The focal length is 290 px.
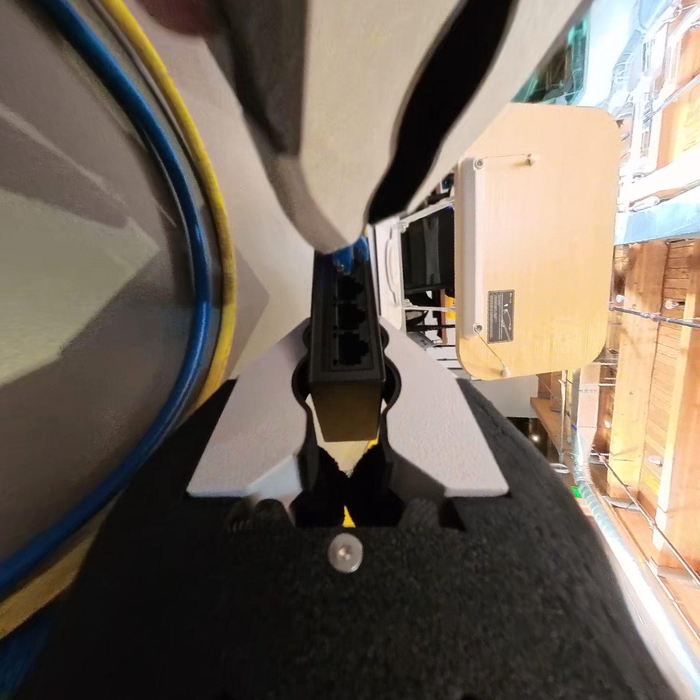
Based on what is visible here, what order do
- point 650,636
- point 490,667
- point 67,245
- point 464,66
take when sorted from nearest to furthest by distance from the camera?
point 490,667 < point 464,66 < point 67,245 < point 650,636

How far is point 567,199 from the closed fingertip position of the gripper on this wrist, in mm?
413

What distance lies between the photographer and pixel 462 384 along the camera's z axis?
3.62 inches

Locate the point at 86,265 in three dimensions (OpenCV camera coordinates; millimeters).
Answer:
(-80, -26, 90)

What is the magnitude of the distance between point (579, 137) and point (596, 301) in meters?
0.215

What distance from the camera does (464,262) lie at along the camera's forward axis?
14.40 inches

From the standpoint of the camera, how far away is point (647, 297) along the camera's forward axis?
4.082 meters

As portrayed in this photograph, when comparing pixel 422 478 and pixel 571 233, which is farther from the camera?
pixel 571 233

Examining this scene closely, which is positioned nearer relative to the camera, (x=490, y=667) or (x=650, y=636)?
(x=490, y=667)

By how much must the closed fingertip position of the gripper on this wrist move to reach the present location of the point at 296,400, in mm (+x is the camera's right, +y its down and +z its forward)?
(-15, 30, -66)

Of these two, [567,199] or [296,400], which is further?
[567,199]

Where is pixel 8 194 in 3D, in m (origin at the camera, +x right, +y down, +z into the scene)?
(-0.086, -0.039, 0.074)

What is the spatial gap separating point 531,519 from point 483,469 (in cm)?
1.2

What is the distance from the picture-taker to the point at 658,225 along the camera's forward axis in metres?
2.795

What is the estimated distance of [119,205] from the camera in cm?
9.9

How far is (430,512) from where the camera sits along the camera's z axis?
2.31 inches

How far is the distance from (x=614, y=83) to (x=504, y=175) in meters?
5.340

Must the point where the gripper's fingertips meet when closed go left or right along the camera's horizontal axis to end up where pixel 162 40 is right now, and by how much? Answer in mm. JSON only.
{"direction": "left", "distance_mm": 72}

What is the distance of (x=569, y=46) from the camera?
4.056m

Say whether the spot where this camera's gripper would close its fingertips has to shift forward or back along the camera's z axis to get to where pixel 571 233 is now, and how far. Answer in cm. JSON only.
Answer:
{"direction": "forward", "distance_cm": 24.3}

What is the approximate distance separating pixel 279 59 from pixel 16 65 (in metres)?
0.097

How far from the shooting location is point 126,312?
100 mm

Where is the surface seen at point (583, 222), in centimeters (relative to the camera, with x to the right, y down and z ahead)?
(31.5, -17.2, 39.6)

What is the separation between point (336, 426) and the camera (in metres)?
0.113

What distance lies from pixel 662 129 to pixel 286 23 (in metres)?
5.976

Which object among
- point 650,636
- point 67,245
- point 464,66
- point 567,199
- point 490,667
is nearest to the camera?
point 490,667

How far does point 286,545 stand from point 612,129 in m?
0.580
